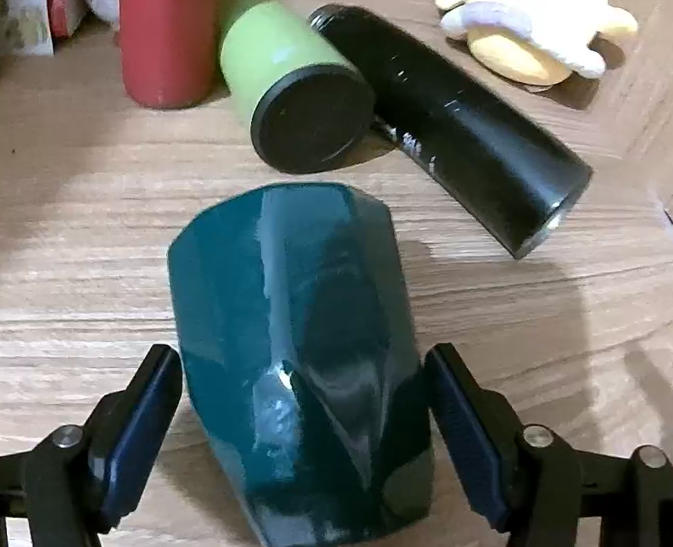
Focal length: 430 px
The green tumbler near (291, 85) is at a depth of 7 inches.
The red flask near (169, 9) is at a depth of 7 inches.
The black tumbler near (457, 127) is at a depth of 8 inches.
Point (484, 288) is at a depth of 8 inches.
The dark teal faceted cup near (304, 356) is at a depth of 4 inches.
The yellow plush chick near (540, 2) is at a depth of 12 inches.
